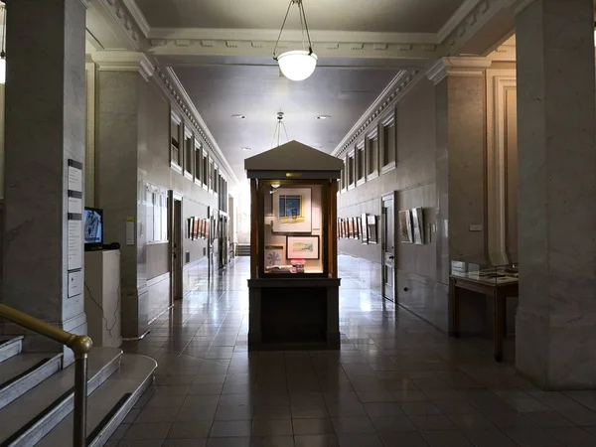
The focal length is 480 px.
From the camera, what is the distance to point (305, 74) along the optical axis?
18.4 feet

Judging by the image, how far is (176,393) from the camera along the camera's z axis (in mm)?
4426

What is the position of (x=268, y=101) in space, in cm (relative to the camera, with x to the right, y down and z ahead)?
(-63, -261, 1035)

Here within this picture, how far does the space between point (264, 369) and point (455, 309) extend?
303 centimetres

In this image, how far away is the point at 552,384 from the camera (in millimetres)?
4477

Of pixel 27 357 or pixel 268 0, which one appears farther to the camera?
pixel 268 0

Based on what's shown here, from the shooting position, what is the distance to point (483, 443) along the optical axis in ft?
11.1

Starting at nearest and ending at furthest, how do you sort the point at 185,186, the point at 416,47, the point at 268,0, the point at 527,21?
the point at 527,21, the point at 268,0, the point at 416,47, the point at 185,186

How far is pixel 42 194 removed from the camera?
4.41 m

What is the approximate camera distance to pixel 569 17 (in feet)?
15.2

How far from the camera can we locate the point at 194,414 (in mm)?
3920

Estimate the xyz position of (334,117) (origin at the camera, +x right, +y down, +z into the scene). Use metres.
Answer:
(0.90, -2.62, 11.98)

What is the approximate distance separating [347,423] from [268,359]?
2.02 m

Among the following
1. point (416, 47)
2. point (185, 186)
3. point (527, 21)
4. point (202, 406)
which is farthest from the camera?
point (185, 186)

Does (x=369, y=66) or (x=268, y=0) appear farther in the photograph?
(x=369, y=66)

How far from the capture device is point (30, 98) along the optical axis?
4457mm

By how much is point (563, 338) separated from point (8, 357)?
4986 mm

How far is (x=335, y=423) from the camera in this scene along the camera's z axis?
12.3 feet

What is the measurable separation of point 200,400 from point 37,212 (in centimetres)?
226

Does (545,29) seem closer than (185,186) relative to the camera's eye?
Yes

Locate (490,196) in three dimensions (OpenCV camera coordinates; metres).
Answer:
(2.81, -0.40, 7.07)

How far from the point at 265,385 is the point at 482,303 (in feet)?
12.2

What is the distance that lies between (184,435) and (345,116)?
955 cm
